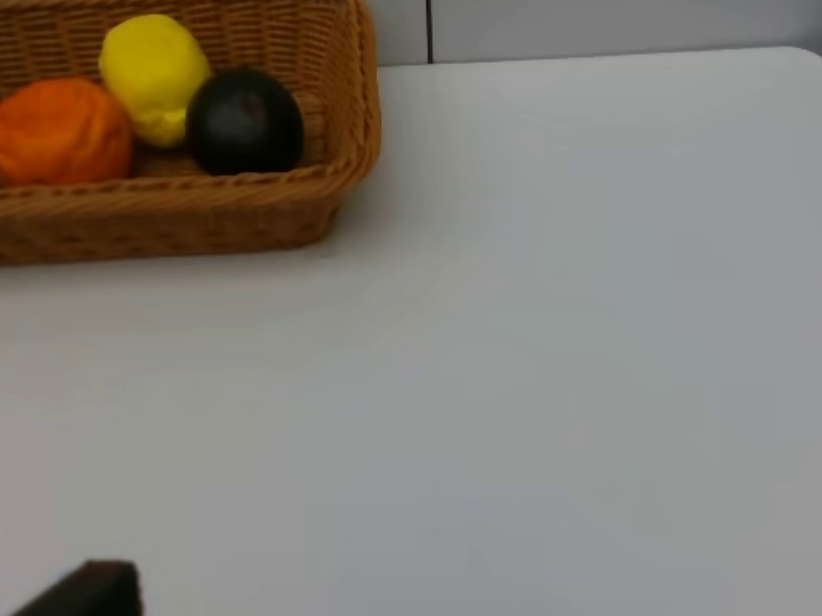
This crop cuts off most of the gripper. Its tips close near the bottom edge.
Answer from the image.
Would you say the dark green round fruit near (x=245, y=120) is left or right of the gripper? left
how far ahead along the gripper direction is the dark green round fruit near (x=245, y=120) about 0.423 meters
